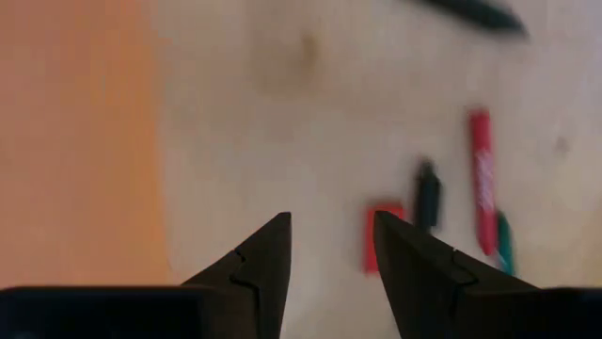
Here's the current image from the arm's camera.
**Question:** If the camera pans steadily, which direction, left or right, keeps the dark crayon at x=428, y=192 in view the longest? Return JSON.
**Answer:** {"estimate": "right"}

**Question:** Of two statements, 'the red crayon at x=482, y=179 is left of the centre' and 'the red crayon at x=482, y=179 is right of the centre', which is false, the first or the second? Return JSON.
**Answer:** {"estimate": "the first"}

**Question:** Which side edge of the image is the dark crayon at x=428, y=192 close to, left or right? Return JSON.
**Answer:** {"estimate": "right"}

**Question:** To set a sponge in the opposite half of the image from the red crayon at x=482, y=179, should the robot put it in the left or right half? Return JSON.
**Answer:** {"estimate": "left"}

